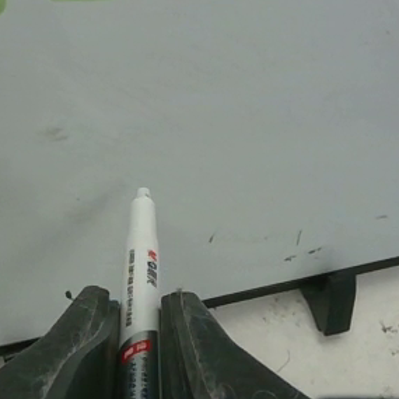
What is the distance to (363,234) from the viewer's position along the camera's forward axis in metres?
0.27

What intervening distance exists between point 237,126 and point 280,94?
0.058 feet

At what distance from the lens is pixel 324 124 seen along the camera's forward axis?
22.3 cm

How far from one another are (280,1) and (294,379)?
0.17 meters

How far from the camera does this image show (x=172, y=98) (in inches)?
7.70

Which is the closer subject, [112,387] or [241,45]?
[112,387]

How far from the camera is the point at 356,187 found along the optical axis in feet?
0.83

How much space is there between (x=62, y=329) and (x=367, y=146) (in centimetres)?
16.6

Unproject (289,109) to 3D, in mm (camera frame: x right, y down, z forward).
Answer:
(30, -31, 214)

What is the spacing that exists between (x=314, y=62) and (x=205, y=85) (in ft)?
0.12

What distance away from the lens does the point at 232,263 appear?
257 mm

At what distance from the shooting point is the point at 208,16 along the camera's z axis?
0.588 feet

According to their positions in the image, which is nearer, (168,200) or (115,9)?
(115,9)

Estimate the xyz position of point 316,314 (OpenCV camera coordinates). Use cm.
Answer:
(5.5, 5.4, 28.9)

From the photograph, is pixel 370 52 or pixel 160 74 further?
pixel 370 52

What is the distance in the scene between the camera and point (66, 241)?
0.22 meters

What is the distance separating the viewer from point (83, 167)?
205 mm

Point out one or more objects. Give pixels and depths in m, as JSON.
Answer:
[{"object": "white marker", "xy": [139, 259], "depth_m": 0.164}, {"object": "whiteboard", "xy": [292, 118], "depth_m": 0.217}]
